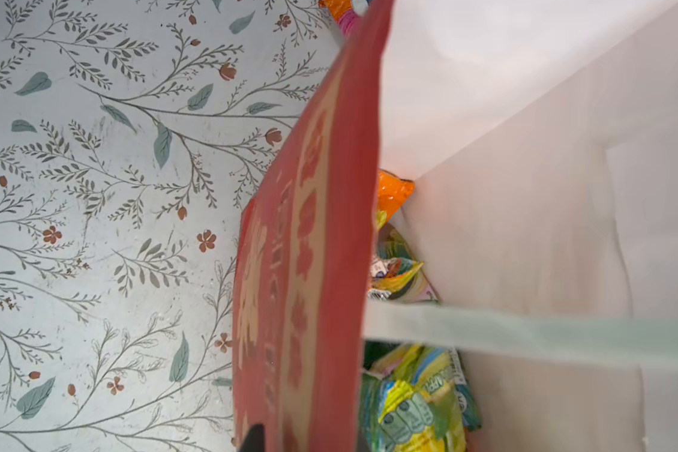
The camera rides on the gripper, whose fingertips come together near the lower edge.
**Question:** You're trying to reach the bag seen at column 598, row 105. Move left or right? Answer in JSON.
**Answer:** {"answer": "right"}

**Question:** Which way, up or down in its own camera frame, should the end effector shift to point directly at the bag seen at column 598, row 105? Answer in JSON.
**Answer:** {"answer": "up"}

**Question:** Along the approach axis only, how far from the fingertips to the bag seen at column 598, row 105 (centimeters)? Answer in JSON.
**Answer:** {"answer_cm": 6.0}

